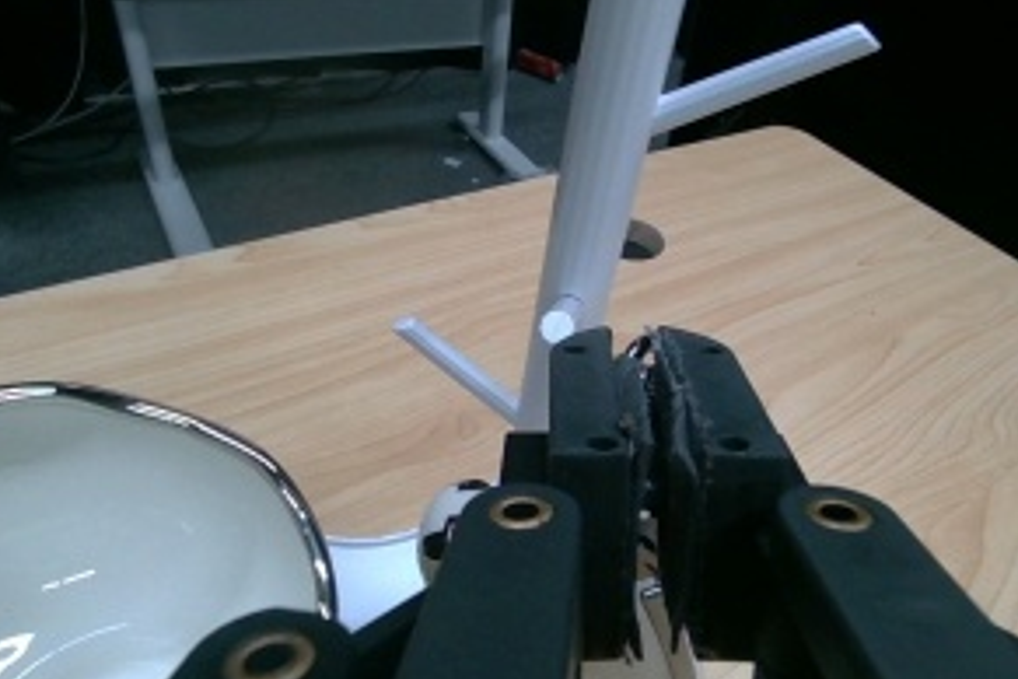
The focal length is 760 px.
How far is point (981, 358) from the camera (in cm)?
44.1
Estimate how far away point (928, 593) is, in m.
0.061
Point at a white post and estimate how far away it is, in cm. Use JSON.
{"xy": [599, 131], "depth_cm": 16.7}
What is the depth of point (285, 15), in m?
1.473
